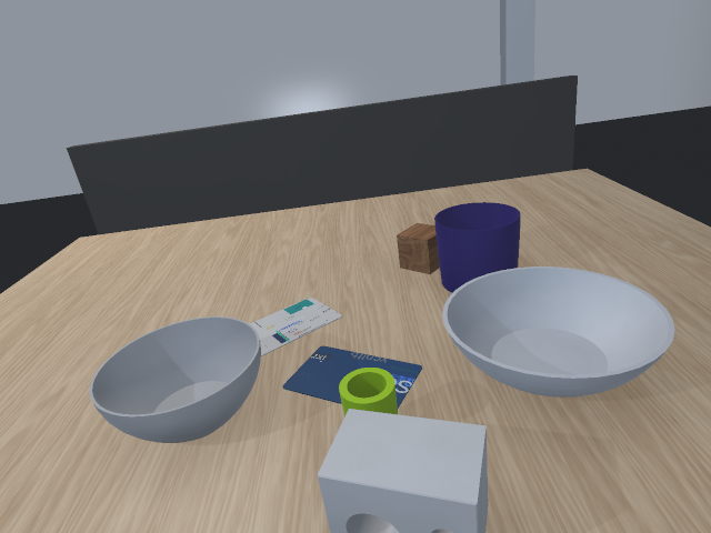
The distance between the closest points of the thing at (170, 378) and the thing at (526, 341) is 4.7 inches.
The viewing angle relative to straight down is 66 deg.
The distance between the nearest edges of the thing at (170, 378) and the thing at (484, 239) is 7.1 inches.
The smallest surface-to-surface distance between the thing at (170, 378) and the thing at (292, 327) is 1.2 inches.
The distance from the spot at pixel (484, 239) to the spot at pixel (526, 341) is 3.6 inches.
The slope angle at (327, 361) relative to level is 0 deg.
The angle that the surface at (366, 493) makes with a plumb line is 0 deg.
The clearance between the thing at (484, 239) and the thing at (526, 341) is 1.1 inches.
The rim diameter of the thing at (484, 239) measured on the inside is 2.8 inches.
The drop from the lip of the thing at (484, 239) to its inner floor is 2.2 inches.
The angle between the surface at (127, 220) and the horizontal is 90 deg.
